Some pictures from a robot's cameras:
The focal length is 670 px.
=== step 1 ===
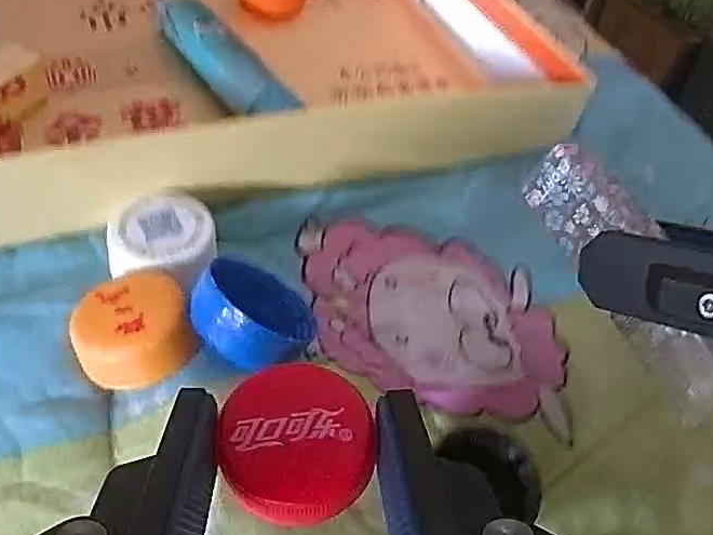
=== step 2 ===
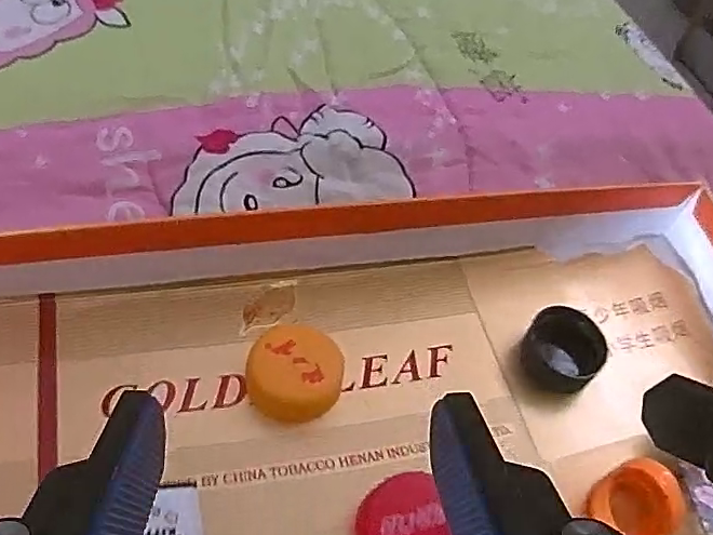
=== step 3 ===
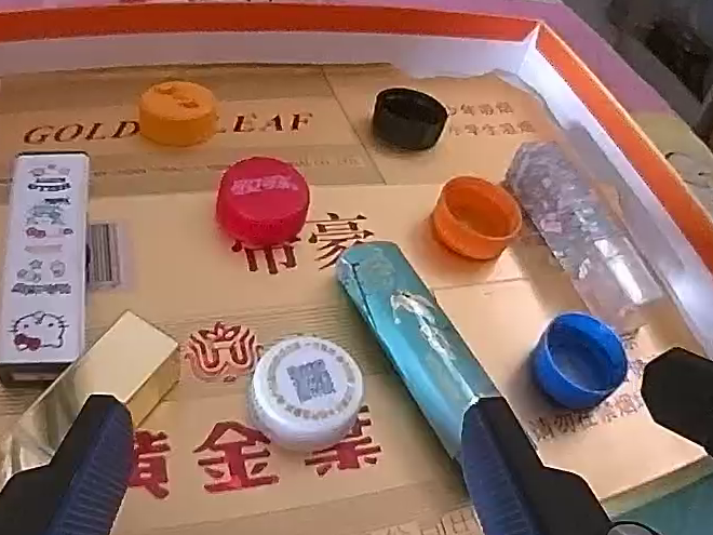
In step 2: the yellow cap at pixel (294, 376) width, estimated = 1.2 inches
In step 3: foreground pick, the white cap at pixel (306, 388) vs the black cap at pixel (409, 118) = The white cap
